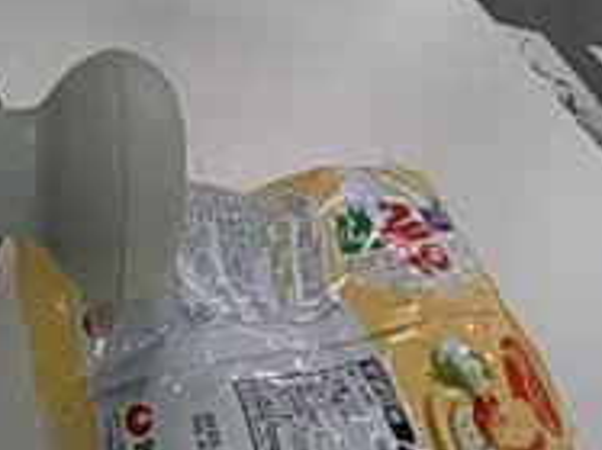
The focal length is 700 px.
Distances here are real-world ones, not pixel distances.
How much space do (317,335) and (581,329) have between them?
0.860 ft

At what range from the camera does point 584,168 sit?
0.624m

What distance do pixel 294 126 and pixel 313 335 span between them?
0.213 metres

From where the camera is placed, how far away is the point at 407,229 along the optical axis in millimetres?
339

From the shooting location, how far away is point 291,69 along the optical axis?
50.0 cm

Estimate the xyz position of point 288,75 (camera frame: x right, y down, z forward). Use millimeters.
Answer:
(-10, -106, 491)

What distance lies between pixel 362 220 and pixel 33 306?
5.98 inches

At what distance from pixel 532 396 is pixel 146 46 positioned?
0.290m

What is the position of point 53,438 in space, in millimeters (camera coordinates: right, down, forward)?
(-85, 73, 235)

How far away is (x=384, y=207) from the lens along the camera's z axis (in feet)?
1.123

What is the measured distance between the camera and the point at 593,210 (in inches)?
22.98

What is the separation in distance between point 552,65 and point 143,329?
9.914 feet

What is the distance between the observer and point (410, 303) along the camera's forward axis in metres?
0.304

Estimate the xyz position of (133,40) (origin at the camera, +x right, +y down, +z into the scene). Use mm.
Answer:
(-106, -117, 425)

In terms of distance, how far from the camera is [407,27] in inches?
25.21

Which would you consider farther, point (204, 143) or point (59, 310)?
point (204, 143)

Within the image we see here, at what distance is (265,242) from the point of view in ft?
0.947

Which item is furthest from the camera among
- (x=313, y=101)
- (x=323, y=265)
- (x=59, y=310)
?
(x=313, y=101)

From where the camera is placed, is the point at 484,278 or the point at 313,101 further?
the point at 313,101

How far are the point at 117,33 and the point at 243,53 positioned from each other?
95 mm

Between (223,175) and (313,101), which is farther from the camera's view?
(313,101)

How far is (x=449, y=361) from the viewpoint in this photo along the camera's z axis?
11.57 inches

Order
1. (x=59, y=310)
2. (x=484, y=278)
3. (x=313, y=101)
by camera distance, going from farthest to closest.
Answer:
1. (x=313, y=101)
2. (x=484, y=278)
3. (x=59, y=310)
